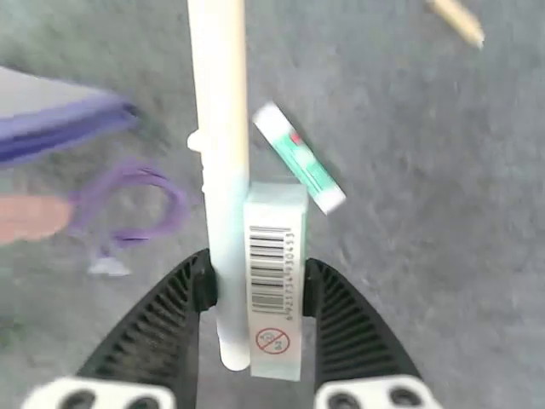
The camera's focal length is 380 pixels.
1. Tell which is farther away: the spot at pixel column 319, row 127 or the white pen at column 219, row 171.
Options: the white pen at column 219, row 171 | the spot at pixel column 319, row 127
the spot at pixel column 319, row 127
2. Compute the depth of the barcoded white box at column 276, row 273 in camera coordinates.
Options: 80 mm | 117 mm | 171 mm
117 mm
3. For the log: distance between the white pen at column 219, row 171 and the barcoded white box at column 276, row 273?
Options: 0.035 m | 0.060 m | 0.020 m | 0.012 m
0.035 m
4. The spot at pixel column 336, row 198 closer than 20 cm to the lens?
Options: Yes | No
No
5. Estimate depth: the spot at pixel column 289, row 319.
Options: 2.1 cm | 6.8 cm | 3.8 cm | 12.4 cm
12.4 cm
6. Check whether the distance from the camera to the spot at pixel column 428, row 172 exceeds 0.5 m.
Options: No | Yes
No
